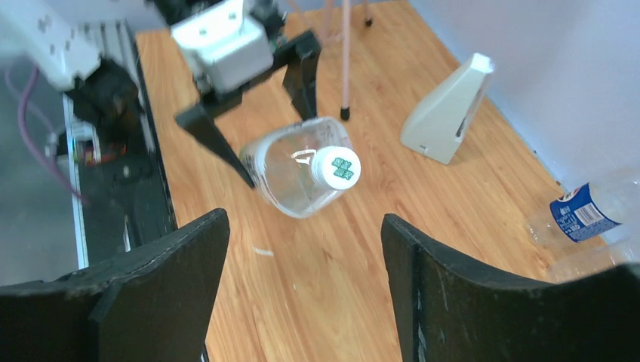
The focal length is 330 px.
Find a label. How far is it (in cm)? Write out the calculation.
Location: (583, 222)
Opposite edges: (572, 192), (594, 236)
Apparent size = √((594 − 572)² + (236 − 192)²) = 49 px
Physical size ≈ 7.0 cm
Distance from the camera = focal length × physical size ÷ apparent size = 330 × 7.0 ÷ 49 = 47.1 cm
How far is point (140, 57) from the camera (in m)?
0.681
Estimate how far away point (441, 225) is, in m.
0.563
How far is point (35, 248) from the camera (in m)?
0.461
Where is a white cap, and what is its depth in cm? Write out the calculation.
Location: (334, 161)
Opposite edges: (335, 146), (335, 188)
Apparent size = 188 − 146 = 42 px
Physical size ≈ 2.9 cm
Distance from the camera = focal length × physical size ÷ apparent size = 330 × 2.9 ÷ 42 = 22.8 cm
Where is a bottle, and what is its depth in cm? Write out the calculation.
Location: (300, 161)
Opposite edges: (283, 127), (326, 205)
Apparent size = √((326 − 283)² + (205 − 127)²) = 89 px
Physical size ≈ 7.5 cm
Distance from the camera = focal length × physical size ÷ apparent size = 330 × 7.5 ÷ 89 = 27.8 cm
